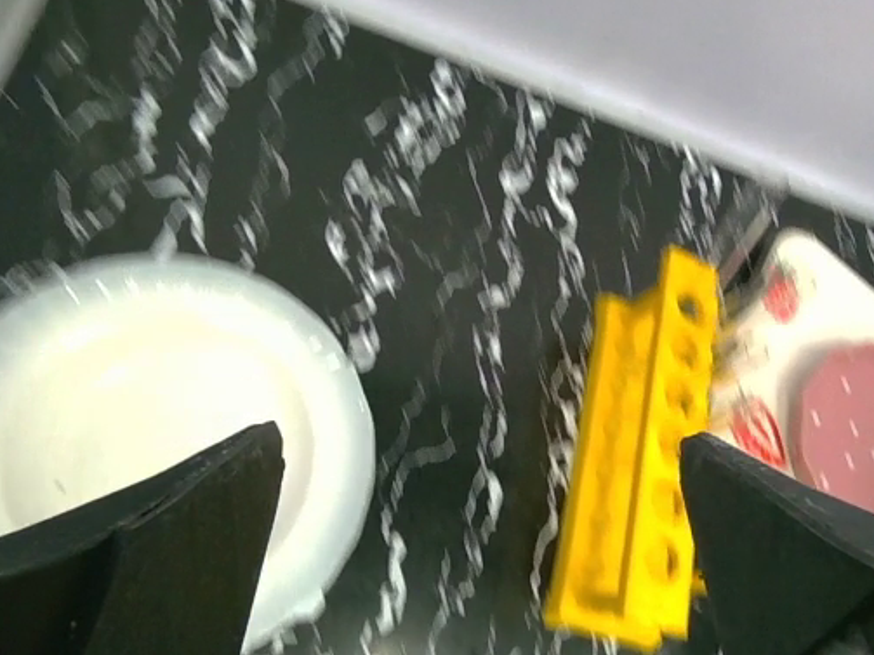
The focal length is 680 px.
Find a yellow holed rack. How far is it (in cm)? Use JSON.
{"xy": [626, 579], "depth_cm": 35.3}
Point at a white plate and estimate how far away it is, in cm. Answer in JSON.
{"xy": [101, 377], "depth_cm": 35.6}
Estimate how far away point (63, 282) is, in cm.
34.4
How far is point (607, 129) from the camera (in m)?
0.581
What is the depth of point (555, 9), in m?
0.527
